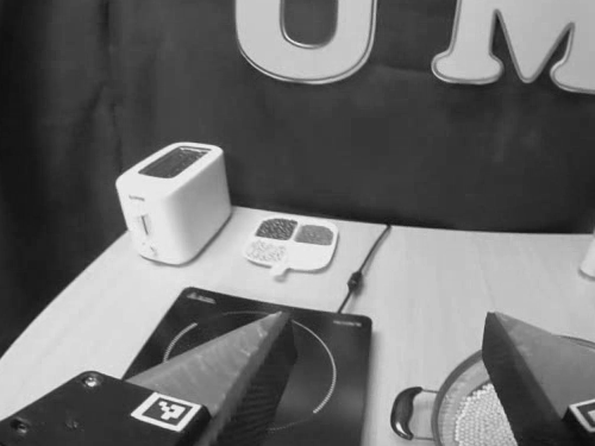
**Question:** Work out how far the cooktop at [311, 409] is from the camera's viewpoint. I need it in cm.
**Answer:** approx. 37.9 cm

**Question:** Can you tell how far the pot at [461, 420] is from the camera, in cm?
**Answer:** approx. 32.1 cm

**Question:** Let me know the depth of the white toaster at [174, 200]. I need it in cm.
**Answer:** approx. 58.0 cm

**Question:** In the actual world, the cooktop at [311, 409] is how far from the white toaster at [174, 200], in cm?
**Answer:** approx. 39.0 cm

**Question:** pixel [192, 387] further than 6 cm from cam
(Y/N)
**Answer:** Y

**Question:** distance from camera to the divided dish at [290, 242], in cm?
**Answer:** approx. 69.0 cm

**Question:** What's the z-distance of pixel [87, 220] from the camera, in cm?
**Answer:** approx. 77.6 cm

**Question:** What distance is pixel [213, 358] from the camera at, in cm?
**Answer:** approx. 12.4 cm

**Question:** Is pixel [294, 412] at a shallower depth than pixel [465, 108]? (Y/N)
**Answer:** Y

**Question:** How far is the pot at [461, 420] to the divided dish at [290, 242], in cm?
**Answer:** approx. 45.1 cm

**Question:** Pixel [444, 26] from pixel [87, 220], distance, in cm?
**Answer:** approx. 83.7 cm

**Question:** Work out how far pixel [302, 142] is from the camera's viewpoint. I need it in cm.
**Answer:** approx. 67.6 cm

